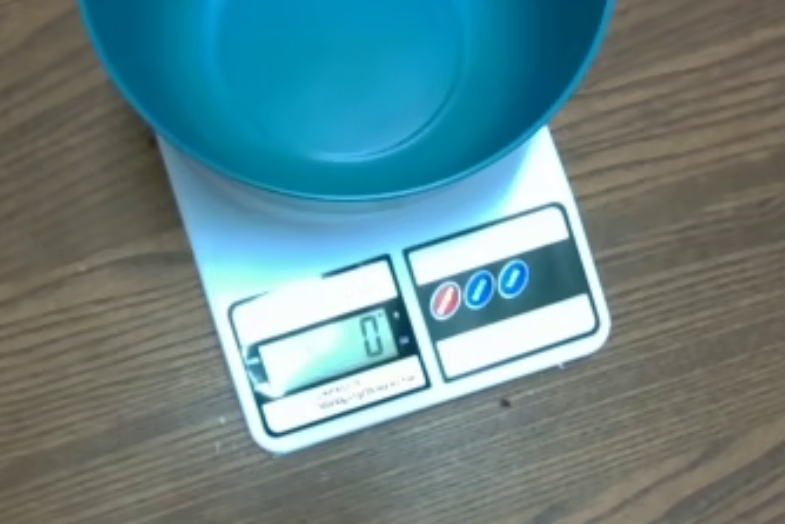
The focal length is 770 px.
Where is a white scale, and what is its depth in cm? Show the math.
Pixel: (398, 301)
Endpoints: (210, 303), (572, 191)
Size in the image = sqrt((572 - 210)**2 + (303 - 191)**2) = 379 px
Real size ~ 15.1 cm
Depth = focal length * real size / size in the image = 770 * 15.1 / 379 = 30.7 cm
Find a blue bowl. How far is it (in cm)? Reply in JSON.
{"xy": [346, 69], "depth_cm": 29.5}
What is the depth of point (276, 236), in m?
0.302
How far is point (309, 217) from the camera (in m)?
0.302
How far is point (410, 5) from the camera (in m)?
0.295
